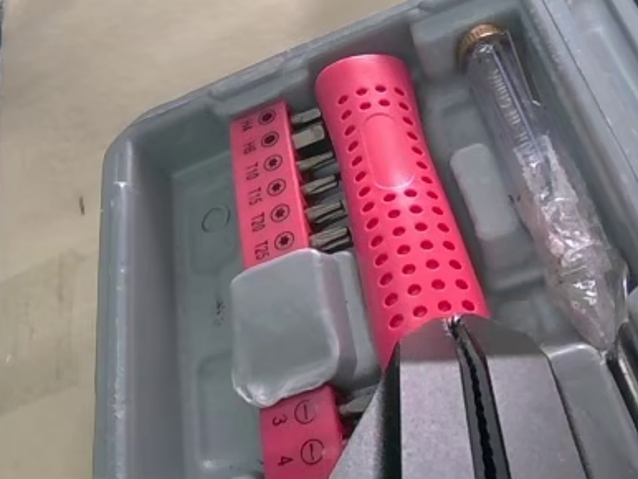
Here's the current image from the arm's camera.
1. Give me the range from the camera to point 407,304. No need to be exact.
5 in
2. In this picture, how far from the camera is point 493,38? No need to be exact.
6 in
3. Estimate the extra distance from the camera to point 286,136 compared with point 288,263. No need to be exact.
1 in
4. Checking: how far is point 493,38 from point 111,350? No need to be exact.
4 in
